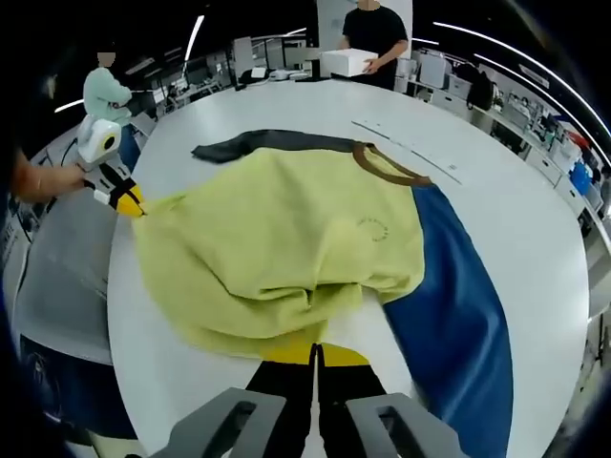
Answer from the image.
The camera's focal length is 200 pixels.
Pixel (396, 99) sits 23.9in from the camera.
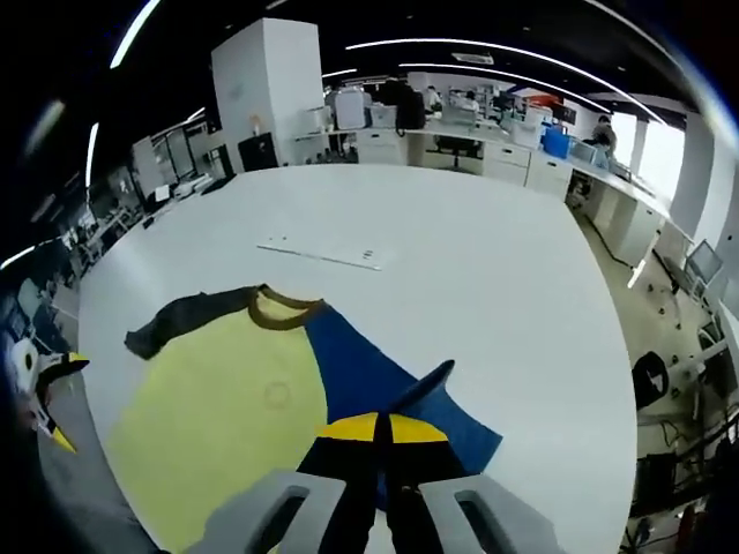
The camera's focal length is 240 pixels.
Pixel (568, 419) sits 7.8in from the camera.
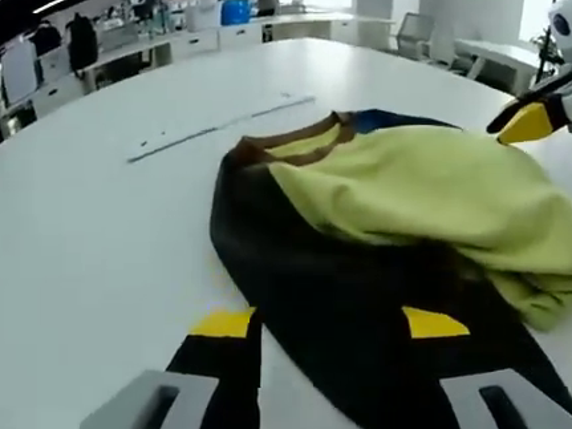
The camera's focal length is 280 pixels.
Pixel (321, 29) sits 97.8in from the camera.
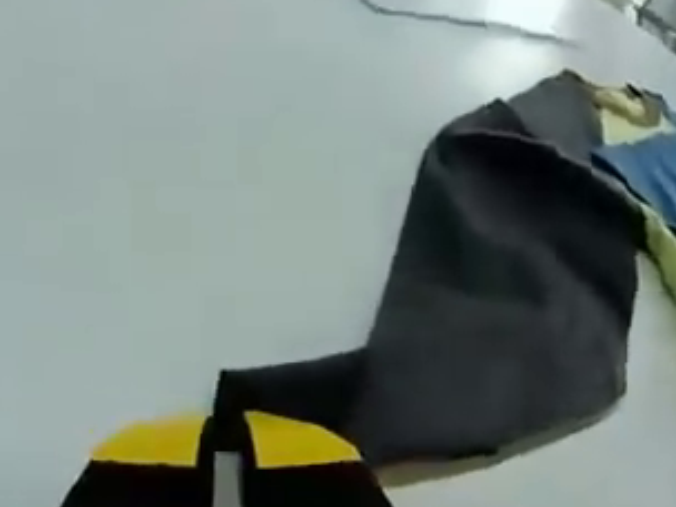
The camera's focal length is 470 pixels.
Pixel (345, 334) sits 6.1in from the camera.
